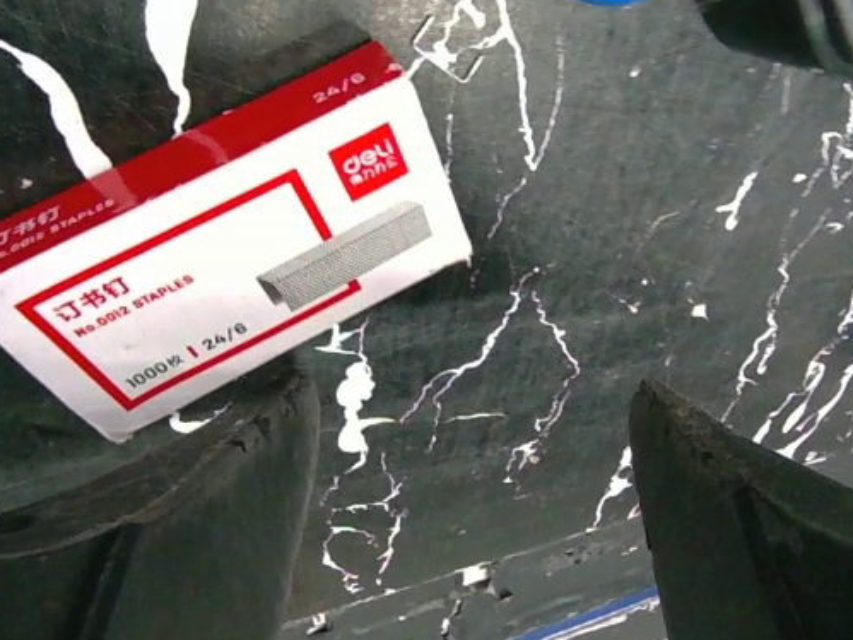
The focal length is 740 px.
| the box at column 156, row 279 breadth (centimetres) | 3.8 |
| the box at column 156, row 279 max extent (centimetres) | 6.8 |
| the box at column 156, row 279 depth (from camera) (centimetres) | 10.8 |
